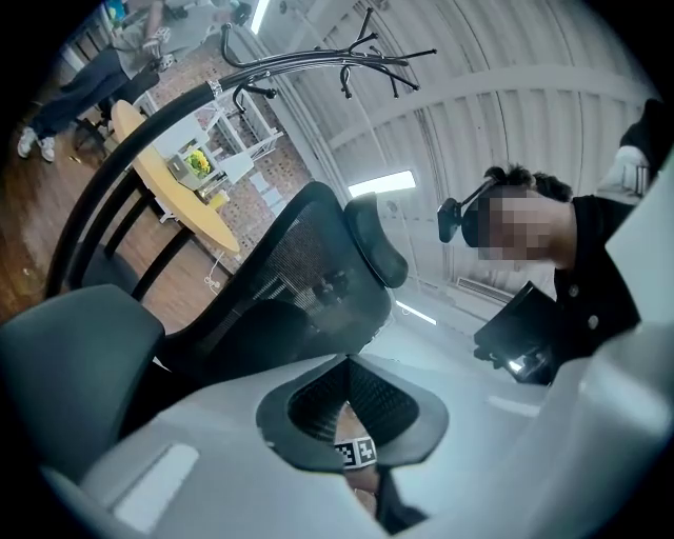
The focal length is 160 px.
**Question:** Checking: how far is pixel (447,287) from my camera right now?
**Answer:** 2498 mm

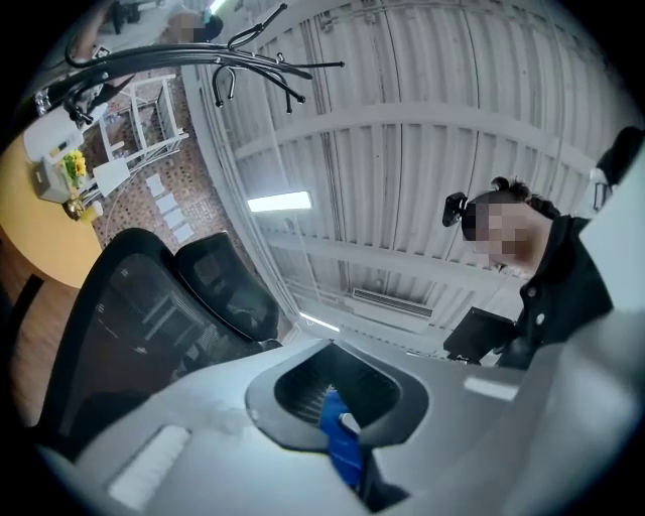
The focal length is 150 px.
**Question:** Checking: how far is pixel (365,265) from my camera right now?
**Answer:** 2203 mm

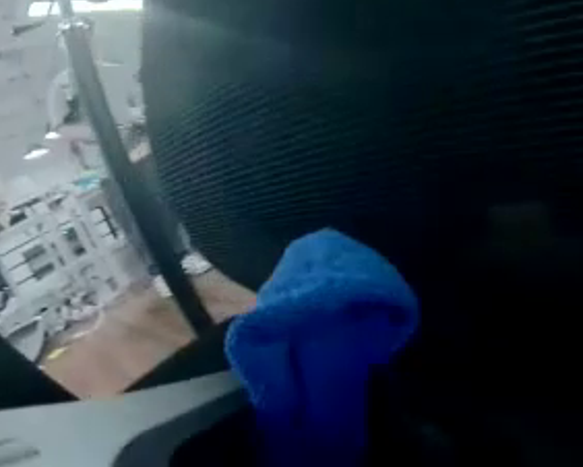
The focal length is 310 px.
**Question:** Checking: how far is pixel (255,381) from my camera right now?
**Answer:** 83 mm

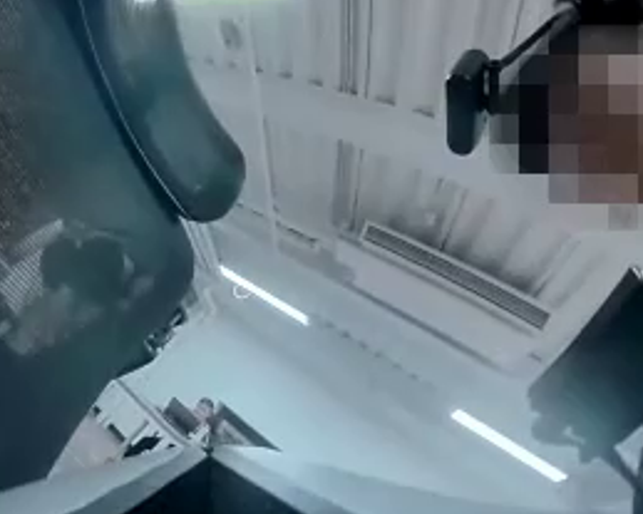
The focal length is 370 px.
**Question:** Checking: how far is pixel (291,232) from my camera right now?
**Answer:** 3369 mm

